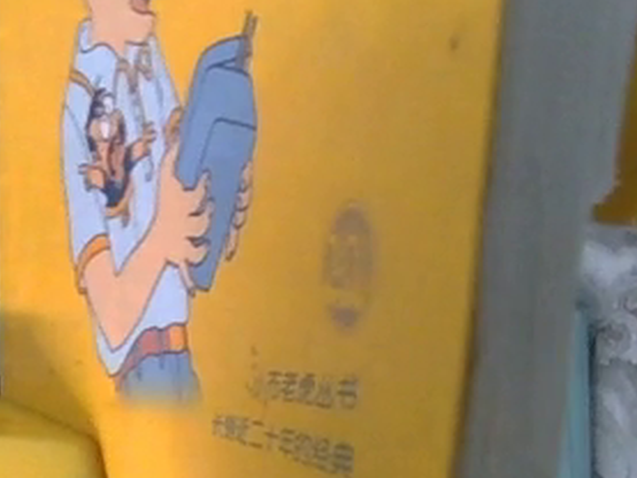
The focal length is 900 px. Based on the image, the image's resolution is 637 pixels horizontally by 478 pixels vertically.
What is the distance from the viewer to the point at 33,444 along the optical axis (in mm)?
107

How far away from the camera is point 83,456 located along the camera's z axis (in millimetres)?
104

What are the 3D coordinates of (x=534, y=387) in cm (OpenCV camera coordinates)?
(1.3, 0.9, 5.8)

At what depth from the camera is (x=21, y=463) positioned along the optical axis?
0.350ft

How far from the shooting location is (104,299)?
0.102 meters

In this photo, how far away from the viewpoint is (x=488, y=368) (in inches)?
2.22

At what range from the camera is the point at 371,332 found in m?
0.063

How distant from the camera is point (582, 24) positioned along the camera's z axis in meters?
0.057

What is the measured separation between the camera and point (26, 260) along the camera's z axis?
0.406 feet

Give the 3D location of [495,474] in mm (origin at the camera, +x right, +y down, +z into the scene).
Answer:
(11, 15, 57)

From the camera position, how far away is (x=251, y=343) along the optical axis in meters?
0.075

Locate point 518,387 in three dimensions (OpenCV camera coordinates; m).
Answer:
(0.012, 0.009, 0.057)
